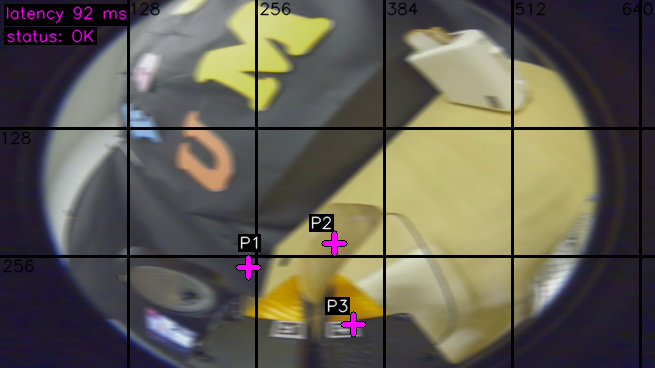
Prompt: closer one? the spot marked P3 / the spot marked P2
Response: The spot marked P3.

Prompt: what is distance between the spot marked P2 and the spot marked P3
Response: Approx. 1.9 inches.

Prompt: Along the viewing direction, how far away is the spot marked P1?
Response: Approx. 38.2 inches.

